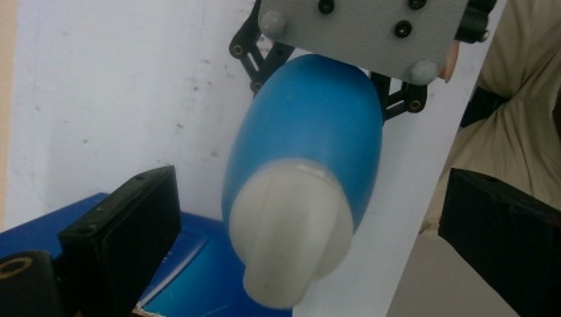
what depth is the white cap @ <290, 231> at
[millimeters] around 77 millimeters
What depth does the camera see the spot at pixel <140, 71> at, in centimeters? around 32.0 centimeters
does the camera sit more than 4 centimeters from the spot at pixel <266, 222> yes
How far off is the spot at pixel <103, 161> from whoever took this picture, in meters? around 0.342 meters
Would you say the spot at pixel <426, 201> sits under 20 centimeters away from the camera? no
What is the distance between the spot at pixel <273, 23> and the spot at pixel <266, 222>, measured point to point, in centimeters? around 5.9 centimeters
